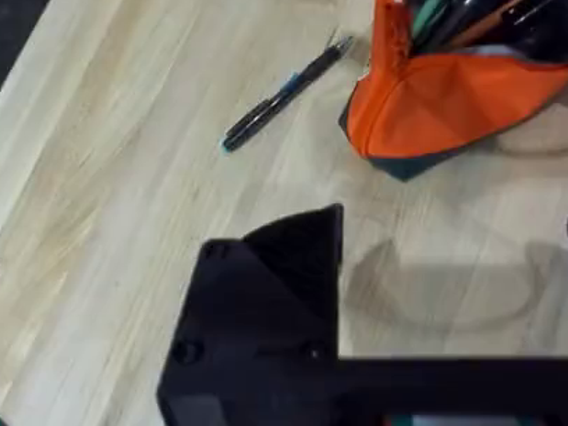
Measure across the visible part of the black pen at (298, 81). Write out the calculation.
Real span ≈ 14.7 cm
Opposite edges: (223, 148), (351, 36)
Apparent span = sqrt((351 - 223)^2 + (148 - 36)^2) = 170 px
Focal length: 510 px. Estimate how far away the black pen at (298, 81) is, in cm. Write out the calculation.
Distance = focal length * real span / apparent span = 510 * 14.7 / 170 = 44.1 cm
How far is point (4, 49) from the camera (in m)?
1.74
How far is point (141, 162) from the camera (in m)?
0.46
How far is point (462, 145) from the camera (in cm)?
38.5
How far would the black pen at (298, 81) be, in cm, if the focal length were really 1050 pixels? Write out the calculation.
Distance = focal length * real span / apparent span = 1050 * 14.7 / 170 = 90.8 cm
